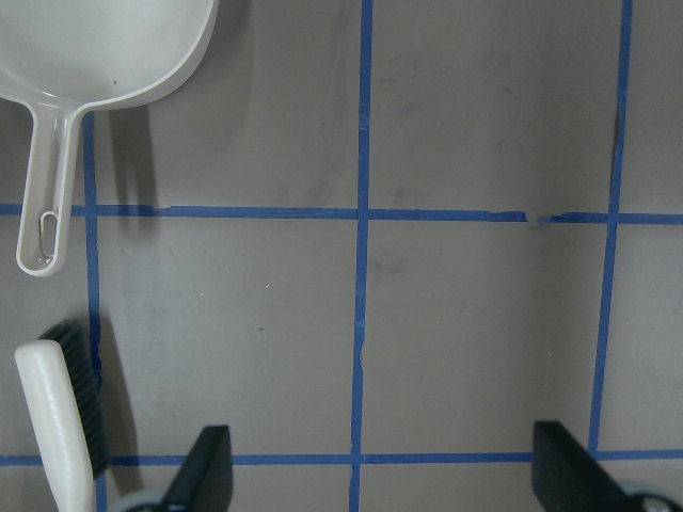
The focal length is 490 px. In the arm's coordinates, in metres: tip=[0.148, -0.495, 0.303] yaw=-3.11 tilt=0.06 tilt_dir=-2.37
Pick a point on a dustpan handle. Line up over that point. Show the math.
Dustpan handle: pixel (46, 212)
Spot straight below the gripper: (344, 300)
Gap right in the picture ≈ -0.224 m
Gap up in the picture ≈ 0.083 m
Picture right, in the arm's axes = (cos(yaw), sin(yaw)) = (cos(-3.11), sin(-3.11)) = (-1.000, -0.032)
Picture up, in the arm's axes = (-sin(yaw), cos(yaw)) = (0.032, -1.000)
Move = gap right * picture right + gap up * picture up = -0.224 * (-1.000, -0.032) + 0.083 * (0.032, -1.000) = (0.227, -0.076) m
Goal = tip + move = (0.148, -0.495) + (0.227, -0.076) = (0.375, -0.571) m
Length of the move = sqrt(0.227^2 + (-0.076)^2) = 0.239 m
Lined up before the move (within 0.02 m)? 0.239 >= 0.02, so no
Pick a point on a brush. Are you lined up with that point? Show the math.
Brush: pixel (53, 363)
Spot straight below the gripper: (344, 300)
Gap right in the picture ≈ -0.239 m
Gap up in the picture ≈ -0.037 m
Picture right, in the arm's axes = (cos(yaw), sin(yaw)) = (cos(-3.11), sin(-3.11)) = (-1.000, -0.032)
Picture up, in the arm's axes = (-sin(yaw), cos(yaw)) = (0.032, -1.000)
Move = gap right * picture right + gap up * picture up = -0.239 * (-1.000, -0.032) + (-0.037) * (0.032, -1.000) = (0.238, 0.045) m
Goal = tip + move = (0.148, -0.495) + (0.238, 0.045) = (0.386, -0.450) m
Length of the move = sqrt(0.238^2 + 0.045^2) = 0.242 m
Lined up (within 0.02 m)? 0.242 >= 0.02, so no
